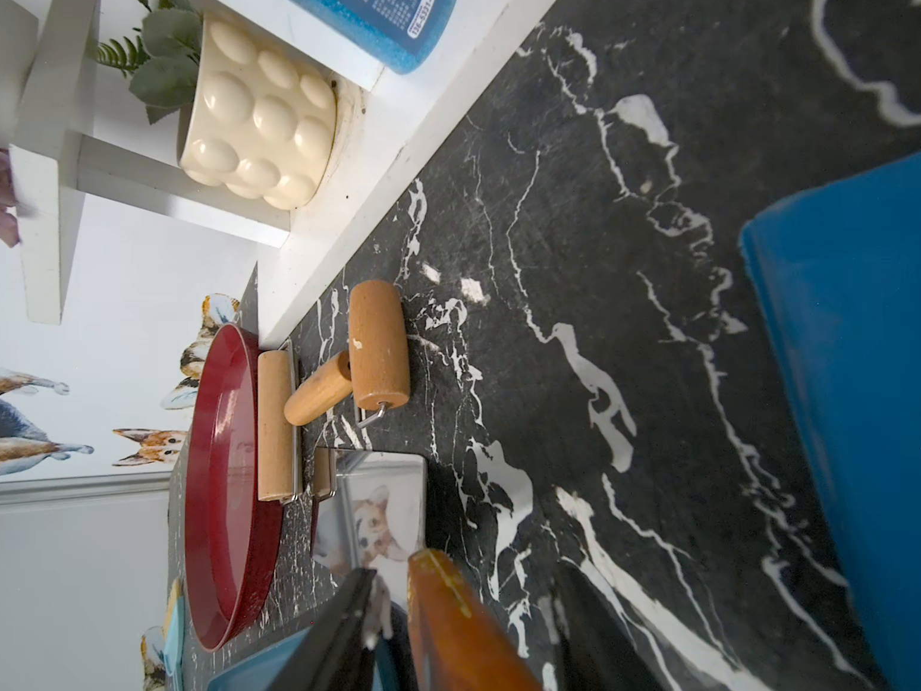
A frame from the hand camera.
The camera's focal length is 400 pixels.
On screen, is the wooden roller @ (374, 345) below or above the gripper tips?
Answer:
above
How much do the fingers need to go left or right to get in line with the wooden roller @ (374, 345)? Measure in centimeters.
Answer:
left by 4.6 cm
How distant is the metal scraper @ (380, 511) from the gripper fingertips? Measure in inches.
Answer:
4.6 in
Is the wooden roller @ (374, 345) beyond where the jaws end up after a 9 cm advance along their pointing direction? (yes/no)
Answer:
yes
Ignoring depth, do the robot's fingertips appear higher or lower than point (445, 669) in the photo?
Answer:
higher
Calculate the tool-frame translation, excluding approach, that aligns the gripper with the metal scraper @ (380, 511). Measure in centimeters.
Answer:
left by 4.4 cm / down by 6.7 cm
